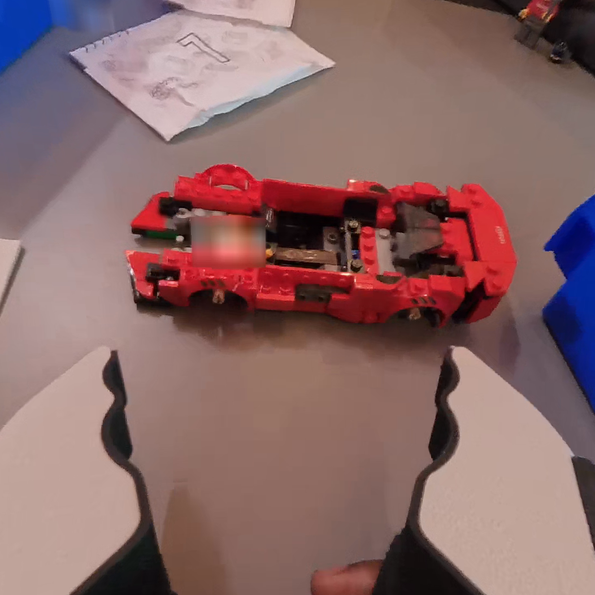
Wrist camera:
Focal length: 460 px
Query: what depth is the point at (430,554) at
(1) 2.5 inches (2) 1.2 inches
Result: 1
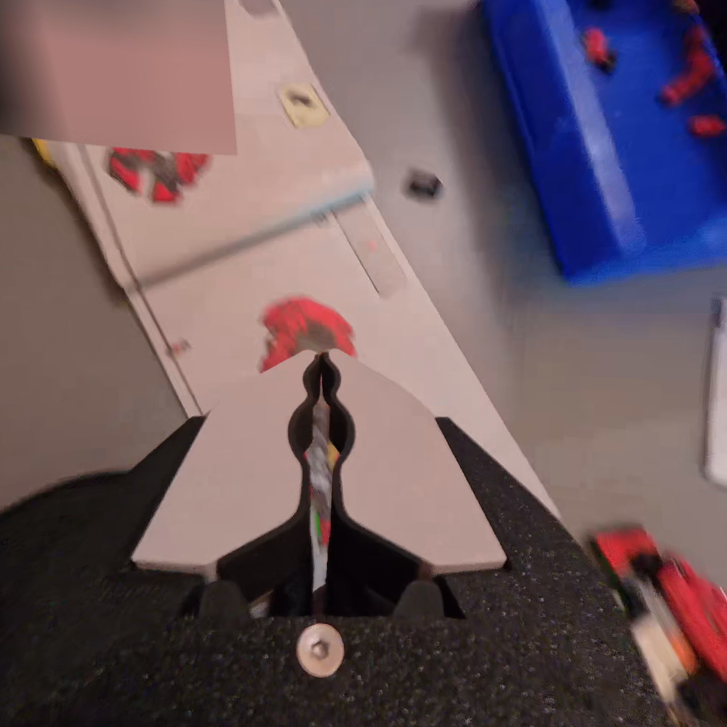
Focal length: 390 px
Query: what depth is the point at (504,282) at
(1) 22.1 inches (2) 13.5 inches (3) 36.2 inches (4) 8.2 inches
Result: 4
